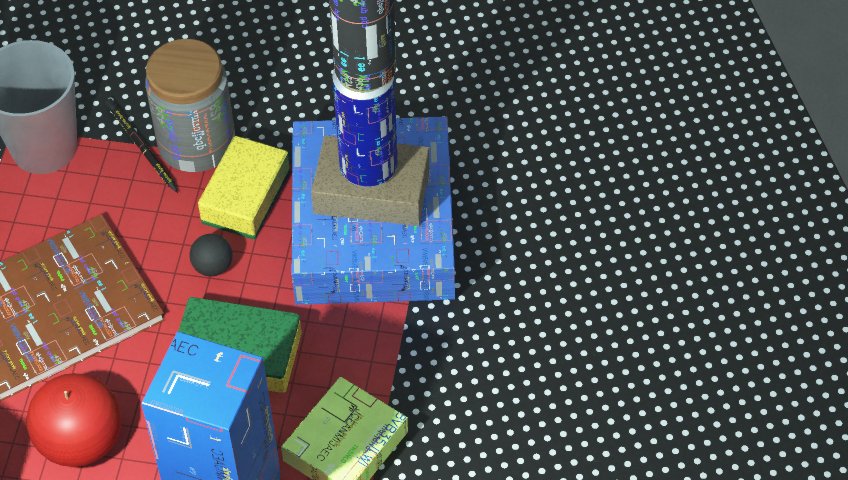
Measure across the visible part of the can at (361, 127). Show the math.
True span ~ 5.1 cm
Edges: (337, 128), (395, 126)
Span in the image = sqrt((395 - 337)**2 + (128 - 126)**2) = 58 px
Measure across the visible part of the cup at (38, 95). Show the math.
True span ~ 12.8 cm
Edges: (38, 41), (38, 173)
Span in the image = 173 - 41 = 132 px
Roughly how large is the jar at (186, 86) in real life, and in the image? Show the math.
True span ~ 13.0 cm
Edges: (178, 40), (203, 170)
Span in the image = sqrt((203 - 178)**2 + (170 - 40)**2) = 132 px
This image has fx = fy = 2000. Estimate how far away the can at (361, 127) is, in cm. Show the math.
Depth = focal length * true span / span in the image = 2000 * 5.1 / 58 = 175.9 cm
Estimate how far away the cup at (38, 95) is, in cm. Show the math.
Depth = focal length * true span / span in the image = 2000 * 12.8 / 132 = 193.9 cm
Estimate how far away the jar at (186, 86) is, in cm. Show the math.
Depth = focal length * true span / span in the image = 2000 * 13.0 / 132 = 197.0 cm
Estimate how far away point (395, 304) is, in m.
1.846
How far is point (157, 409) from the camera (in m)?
1.559
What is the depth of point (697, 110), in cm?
197.1
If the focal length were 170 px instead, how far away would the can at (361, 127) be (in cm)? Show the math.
Depth = focal length * true span / span in the image = 170 * 5.1 / 58 = 14.9 cm
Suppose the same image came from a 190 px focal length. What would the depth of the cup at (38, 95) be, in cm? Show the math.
Depth = focal length * true span / span in the image = 190 * 12.8 / 132 = 18.4 cm
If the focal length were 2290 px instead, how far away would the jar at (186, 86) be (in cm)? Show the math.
Depth = focal length * true span / span in the image = 2290 * 13.0 / 132 = 225.5 cm
